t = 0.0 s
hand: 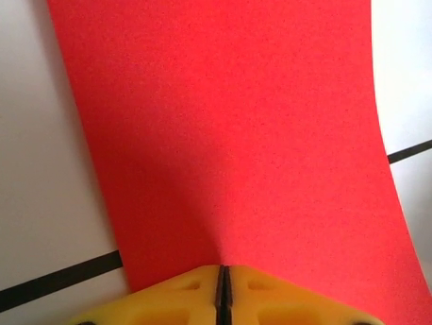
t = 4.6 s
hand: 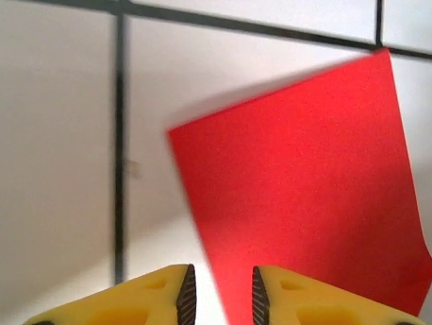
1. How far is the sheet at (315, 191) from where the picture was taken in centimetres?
14 cm
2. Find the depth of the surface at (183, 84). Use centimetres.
11 cm
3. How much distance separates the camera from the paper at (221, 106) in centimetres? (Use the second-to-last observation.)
9 cm
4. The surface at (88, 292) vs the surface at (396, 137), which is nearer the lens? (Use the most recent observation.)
the surface at (88, 292)
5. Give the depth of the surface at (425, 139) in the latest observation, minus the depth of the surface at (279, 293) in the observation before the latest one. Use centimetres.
9 cm
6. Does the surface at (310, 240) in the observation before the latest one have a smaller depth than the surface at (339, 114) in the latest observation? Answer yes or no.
yes
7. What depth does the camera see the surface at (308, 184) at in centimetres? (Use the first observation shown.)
11 cm
